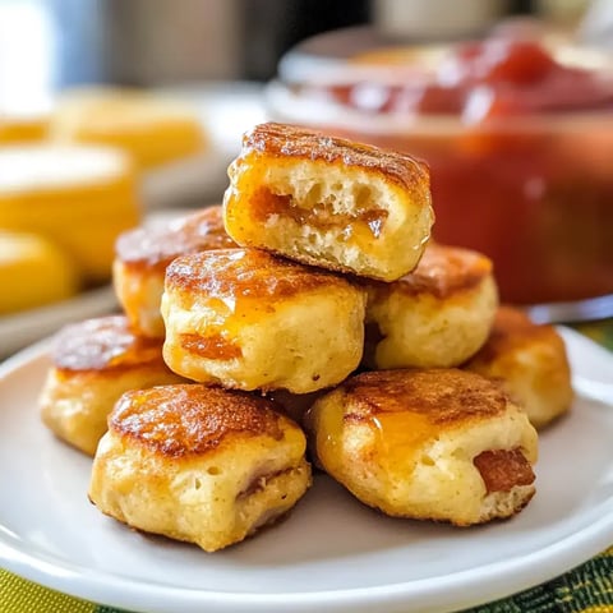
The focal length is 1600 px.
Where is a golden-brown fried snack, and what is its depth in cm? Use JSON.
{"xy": [428, 446], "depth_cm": 36.2}
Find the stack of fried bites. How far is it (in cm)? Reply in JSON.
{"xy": [307, 354], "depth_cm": 37.3}
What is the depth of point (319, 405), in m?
0.385
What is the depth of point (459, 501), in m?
0.362
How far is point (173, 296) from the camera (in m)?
0.379
